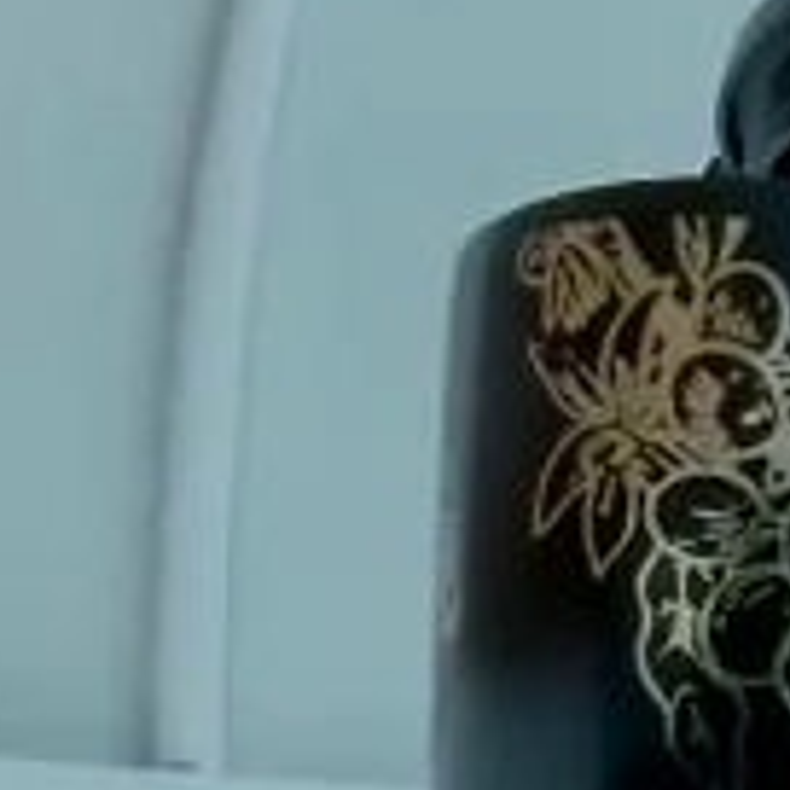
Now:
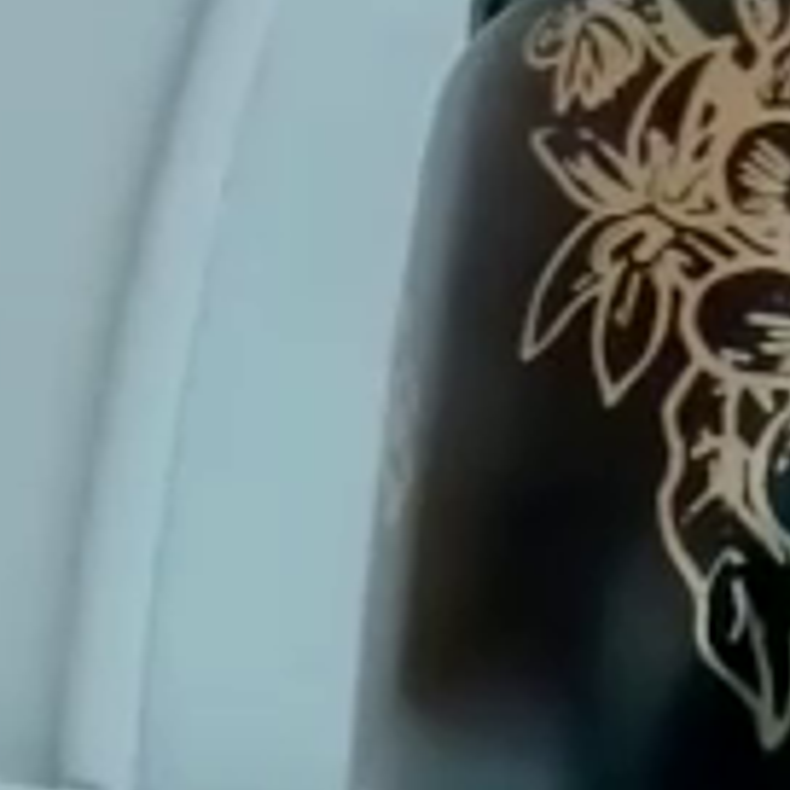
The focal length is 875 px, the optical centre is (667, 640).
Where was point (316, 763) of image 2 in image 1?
[391, 729]
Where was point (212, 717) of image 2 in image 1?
[290, 690]
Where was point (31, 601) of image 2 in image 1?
[114, 592]
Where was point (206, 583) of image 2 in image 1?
[277, 566]
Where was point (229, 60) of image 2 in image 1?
[261, 56]
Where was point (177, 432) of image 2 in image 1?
[240, 424]
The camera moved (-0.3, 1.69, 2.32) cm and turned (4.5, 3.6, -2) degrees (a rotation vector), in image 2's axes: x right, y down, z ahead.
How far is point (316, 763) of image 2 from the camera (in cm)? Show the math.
Same point in image 1: (391, 729)
Lens distortion: too large to triangulate
Estimated depth ≈ 47.7 cm
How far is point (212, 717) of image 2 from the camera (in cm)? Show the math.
Same point in image 1: (290, 690)
Lens distortion: too large to triangulate
Estimated depth ≈ 46.1 cm
